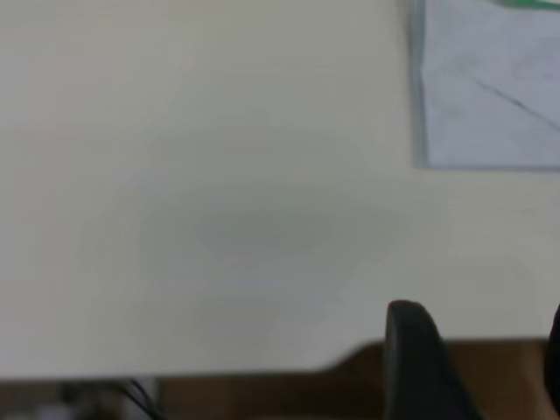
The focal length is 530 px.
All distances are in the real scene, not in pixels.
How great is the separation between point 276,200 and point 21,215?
0.750 ft

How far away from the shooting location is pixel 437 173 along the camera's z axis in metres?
0.539

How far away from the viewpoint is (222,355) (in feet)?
1.467

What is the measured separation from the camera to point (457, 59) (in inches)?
23.46

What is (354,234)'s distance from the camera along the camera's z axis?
1.656 ft

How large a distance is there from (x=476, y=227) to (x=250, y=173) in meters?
0.224

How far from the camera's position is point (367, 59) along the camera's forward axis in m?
0.590

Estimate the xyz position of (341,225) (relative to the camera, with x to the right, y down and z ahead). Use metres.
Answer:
(0.053, 0.008, 0.507)

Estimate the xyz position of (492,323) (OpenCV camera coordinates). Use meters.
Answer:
(0.184, 0.096, 0.483)

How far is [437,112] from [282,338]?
290mm

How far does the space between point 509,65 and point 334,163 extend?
0.238 meters

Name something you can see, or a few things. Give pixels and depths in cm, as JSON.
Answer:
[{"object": "bag", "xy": [489, 88], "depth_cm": 58.4}]

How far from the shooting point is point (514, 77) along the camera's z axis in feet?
1.943

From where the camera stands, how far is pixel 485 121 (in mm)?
568

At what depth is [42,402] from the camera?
995mm
